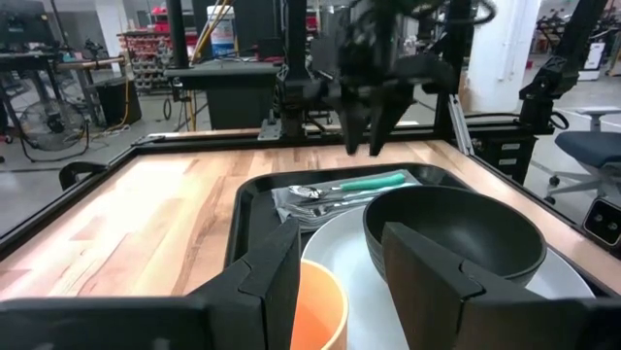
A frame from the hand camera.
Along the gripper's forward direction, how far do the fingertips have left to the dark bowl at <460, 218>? roughly 8.3 inches
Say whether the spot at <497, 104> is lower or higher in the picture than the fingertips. higher
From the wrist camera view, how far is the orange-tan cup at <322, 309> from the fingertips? roughly 5.1 inches
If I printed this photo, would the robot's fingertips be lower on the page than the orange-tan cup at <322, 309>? no
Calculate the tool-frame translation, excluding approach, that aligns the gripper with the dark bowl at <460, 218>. 5.9 inches right, 4.0 inches down
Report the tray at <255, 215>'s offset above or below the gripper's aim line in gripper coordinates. 6.3 inches down
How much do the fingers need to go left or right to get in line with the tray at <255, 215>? 3.9 inches left
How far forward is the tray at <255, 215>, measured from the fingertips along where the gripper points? roughly 13.0 inches
